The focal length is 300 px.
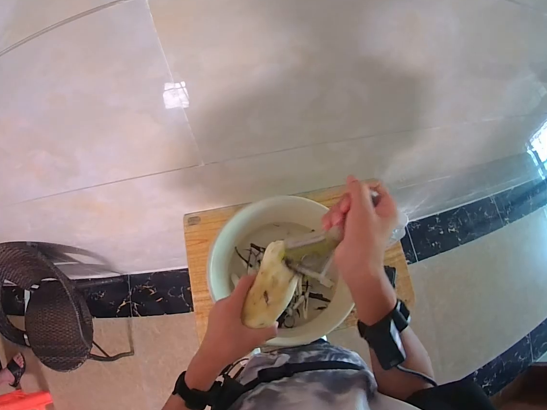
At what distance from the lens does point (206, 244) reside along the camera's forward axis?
32.47 inches

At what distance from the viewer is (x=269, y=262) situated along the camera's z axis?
40.9 cm

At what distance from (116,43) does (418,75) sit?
51.0cm

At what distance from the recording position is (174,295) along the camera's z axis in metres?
1.515

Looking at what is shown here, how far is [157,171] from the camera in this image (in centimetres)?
59.3

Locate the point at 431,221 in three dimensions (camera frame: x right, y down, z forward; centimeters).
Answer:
(103.1, 12.4, 174.7)

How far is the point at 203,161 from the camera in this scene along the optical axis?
1.988 ft

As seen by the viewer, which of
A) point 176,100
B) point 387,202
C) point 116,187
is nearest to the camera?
point 387,202

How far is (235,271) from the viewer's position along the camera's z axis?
2.544 ft

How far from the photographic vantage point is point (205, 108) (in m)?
0.461

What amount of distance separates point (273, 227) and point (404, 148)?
1.403ft

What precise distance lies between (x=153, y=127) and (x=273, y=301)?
0.344 metres

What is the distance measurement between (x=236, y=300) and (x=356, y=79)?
0.406 metres

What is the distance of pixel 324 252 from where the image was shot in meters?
0.391

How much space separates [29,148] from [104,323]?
4.428 ft

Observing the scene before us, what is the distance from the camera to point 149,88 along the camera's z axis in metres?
0.385

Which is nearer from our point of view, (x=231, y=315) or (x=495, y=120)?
(x=231, y=315)

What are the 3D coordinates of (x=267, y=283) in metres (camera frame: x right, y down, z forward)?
(-0.007, 0.107, 0.397)

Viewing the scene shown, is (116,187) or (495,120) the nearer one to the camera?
(116,187)

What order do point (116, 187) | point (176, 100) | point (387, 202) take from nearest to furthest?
point (387, 202)
point (176, 100)
point (116, 187)

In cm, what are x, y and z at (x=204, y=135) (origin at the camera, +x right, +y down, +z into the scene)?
(-12.7, -12.9, 53.0)

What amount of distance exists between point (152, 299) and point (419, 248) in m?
1.581

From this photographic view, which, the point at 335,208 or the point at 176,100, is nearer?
the point at 335,208
